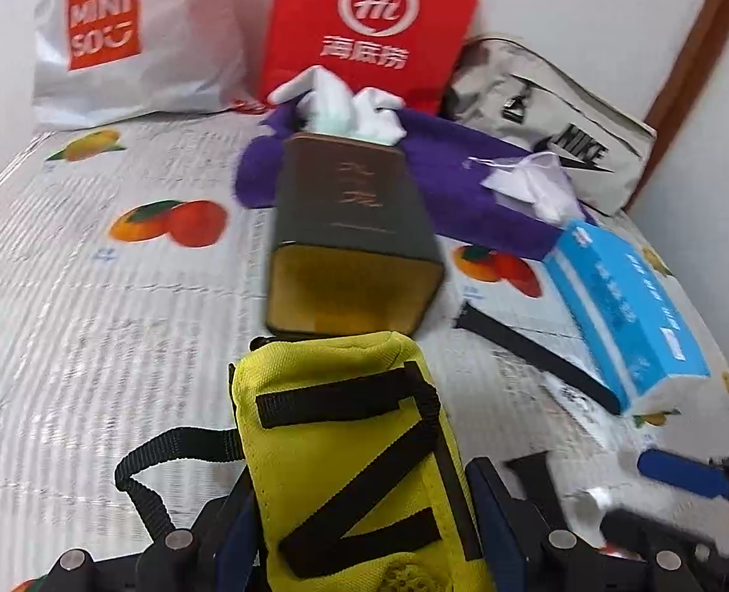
- farther object (the yellow pouch located at (x=358, y=482) | the dark tin box located at (x=351, y=238)): the dark tin box
- depth reading for the grey Nike bag located at (x=558, y=131): 43.8 cm
- depth at pixel (x=576, y=523): 15.4 cm
- farthest of pixel (x=132, y=314) and pixel (x=348, y=64): pixel (x=348, y=64)
- pixel (x=593, y=532) depth (from camera): 15.2 cm
- pixel (x=122, y=248) z distance from camera: 20.9 cm
- pixel (x=600, y=81) to pixel (x=395, y=170) depth separation: 31.8 cm
